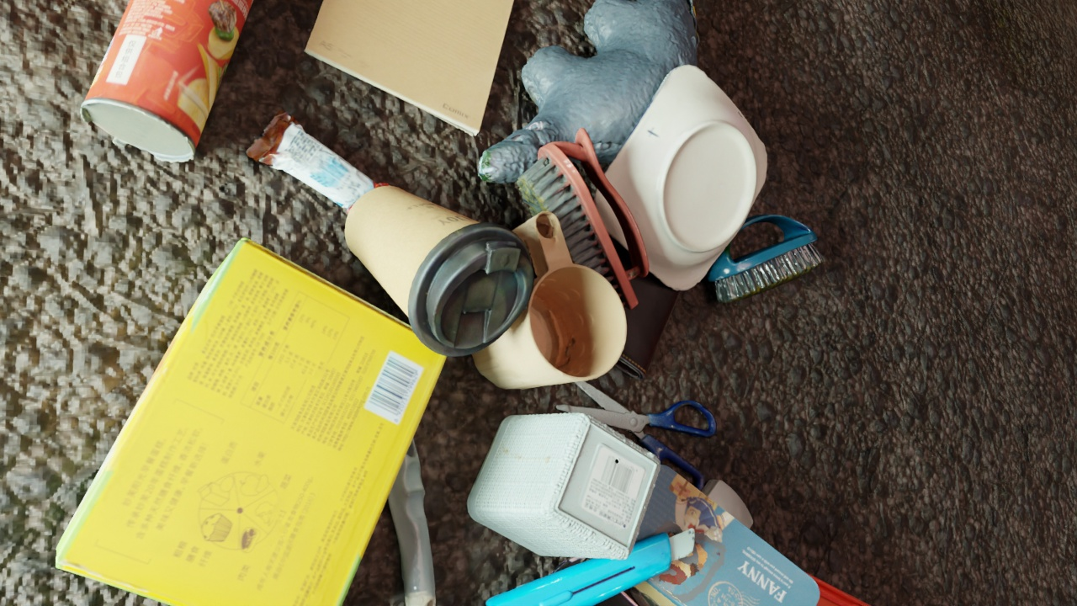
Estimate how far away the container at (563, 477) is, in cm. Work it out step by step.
Edges: (486, 455), (641, 524)
Actual span across the line of sight ≈ 12.5 cm
Span in the image = sqrt((641 - 486)^2 + (524 - 455)^2) = 170 px
Focal length ≈ 770 px
Depth = focal length * actual span / span in the image = 770 * 12.5 / 170 = 56.6 cm
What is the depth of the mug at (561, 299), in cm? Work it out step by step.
Edges: (549, 212), (549, 386)
Actual span across the line of sight ≈ 13.3 cm
Span in the image = 386 - 212 = 174 px
Depth = focal length * actual span / span in the image = 770 * 13.3 / 174 = 58.9 cm
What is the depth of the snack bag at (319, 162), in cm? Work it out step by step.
Edges: (263, 131), (355, 202)
Actual span across the line of sight ≈ 8.5 cm
Span in the image = sqrt((355 - 263)^2 + (202 - 131)^2) = 116 px
Depth = focal length * actual span / span in the image = 770 * 8.5 / 116 = 56.4 cm
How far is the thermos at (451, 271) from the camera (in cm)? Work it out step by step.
Edges: (371, 187), (491, 344)
Actual span across the line of sight ≈ 13.5 cm
Span in the image = sqrt((491 - 371)^2 + (344 - 187)^2) = 198 px
Depth = focal length * actual span / span in the image = 770 * 13.5 / 198 = 52.5 cm
